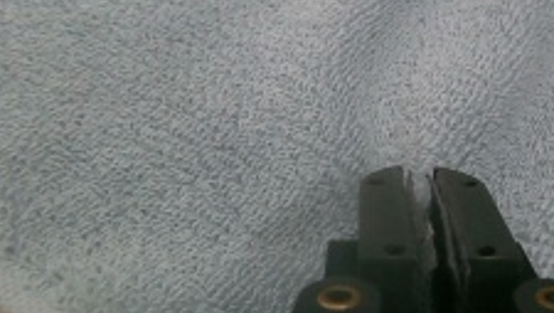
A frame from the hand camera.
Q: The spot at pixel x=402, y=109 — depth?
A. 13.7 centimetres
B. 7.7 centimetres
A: A
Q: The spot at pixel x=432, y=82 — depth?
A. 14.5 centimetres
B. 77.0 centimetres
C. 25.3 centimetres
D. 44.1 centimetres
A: A
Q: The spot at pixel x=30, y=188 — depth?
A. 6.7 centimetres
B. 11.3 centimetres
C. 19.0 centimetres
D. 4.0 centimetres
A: B
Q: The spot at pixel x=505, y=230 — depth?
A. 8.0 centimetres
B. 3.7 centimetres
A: A
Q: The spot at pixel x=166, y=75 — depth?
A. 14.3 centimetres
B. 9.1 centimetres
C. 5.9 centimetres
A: A
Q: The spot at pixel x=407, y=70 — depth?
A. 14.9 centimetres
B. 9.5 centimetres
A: A
